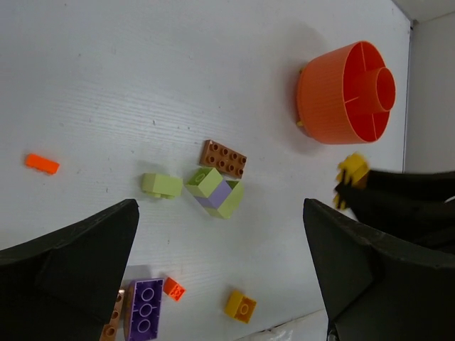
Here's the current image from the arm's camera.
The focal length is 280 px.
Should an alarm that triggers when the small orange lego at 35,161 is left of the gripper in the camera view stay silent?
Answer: no
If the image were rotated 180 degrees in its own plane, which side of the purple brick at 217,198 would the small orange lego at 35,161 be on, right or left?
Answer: right
